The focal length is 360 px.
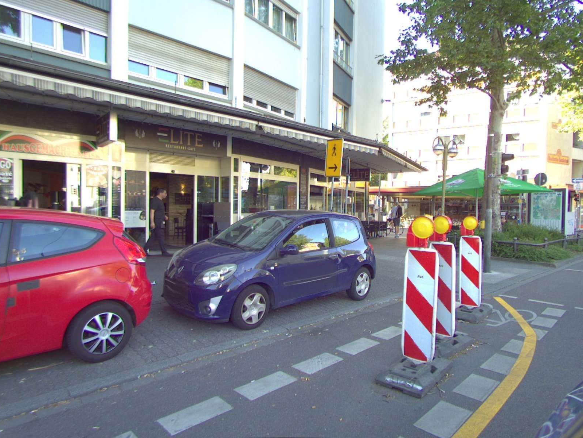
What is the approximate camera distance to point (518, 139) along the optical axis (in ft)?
98.9

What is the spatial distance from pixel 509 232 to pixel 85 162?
41.6ft

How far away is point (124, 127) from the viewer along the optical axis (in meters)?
9.00

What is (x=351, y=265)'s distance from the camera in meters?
5.92

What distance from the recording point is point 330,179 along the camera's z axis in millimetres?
17893

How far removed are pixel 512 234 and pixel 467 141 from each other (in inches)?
885

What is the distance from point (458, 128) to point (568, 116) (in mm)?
7844

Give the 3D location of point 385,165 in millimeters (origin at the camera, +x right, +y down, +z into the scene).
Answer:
(5012, -2738, 19387)

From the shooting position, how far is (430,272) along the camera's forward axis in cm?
879

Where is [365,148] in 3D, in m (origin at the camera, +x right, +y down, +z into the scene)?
(2.50, -2.31, 12.22)

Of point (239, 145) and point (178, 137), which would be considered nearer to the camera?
point (178, 137)

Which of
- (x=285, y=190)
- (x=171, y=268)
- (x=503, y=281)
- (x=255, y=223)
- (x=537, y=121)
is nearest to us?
(x=171, y=268)

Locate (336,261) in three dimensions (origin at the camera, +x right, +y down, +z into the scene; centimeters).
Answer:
(70, 63, 567)

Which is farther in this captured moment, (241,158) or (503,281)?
(241,158)

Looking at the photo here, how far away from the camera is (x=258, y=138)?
11.7 m

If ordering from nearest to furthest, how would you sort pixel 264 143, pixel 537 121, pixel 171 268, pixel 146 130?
pixel 171 268 < pixel 146 130 < pixel 264 143 < pixel 537 121

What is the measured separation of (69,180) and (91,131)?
121 centimetres

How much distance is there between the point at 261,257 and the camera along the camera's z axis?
470 cm

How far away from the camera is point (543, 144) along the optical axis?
96.0ft

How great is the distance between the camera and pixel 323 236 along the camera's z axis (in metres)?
6.07

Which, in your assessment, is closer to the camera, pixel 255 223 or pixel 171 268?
pixel 171 268

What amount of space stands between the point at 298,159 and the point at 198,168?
4186 mm

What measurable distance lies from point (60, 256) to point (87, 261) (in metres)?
0.24
